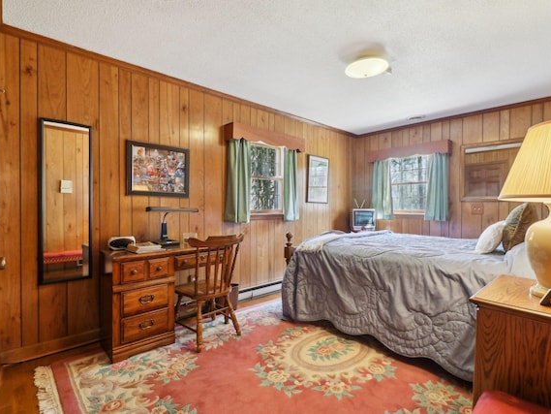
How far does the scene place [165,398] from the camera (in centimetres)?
176

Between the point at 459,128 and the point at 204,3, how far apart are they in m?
3.78

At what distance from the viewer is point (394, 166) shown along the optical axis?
4.87 meters

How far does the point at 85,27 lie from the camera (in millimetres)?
2146

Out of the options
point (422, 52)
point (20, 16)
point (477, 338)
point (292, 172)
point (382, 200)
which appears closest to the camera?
point (477, 338)

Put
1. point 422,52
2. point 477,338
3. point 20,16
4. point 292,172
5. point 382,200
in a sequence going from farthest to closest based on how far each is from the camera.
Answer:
point 382,200, point 292,172, point 422,52, point 20,16, point 477,338

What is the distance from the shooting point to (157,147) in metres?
2.88

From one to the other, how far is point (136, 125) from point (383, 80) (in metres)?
2.49

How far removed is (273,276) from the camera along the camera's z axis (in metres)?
4.02

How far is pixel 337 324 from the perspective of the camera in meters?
2.60

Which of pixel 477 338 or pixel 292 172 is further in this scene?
pixel 292 172

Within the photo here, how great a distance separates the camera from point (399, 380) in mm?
1944

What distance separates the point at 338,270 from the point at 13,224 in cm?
258

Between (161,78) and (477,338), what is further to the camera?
(161,78)

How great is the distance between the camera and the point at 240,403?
1713 mm

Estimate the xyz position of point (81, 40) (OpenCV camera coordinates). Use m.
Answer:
(-1.51, -1.30, 2.31)

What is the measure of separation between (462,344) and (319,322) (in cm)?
126

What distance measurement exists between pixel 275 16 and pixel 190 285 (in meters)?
2.26

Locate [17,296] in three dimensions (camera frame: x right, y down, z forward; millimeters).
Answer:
(-1915, 662, 2199)

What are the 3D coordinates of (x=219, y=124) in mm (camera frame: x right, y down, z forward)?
(-647, -950, 3413)

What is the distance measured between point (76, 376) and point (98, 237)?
1066 millimetres

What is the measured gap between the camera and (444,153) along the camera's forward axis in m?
4.20
